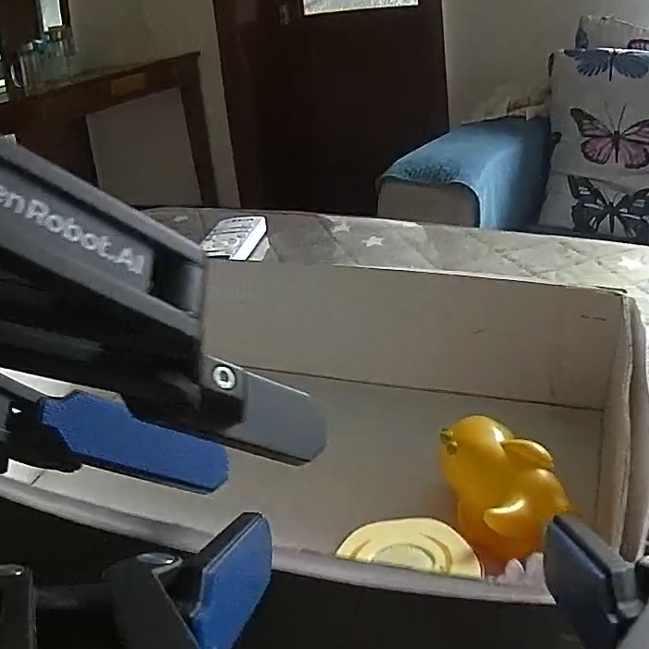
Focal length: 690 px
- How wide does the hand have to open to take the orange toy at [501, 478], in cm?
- The estimated width of the orange toy at [501, 478] is 4 cm.
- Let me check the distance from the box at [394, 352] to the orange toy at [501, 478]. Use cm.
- The box at [394, 352] and the orange toy at [501, 478] are 13 cm apart.
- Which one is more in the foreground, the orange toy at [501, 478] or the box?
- Measured from the camera, the closer of the orange toy at [501, 478] and the box is the orange toy.
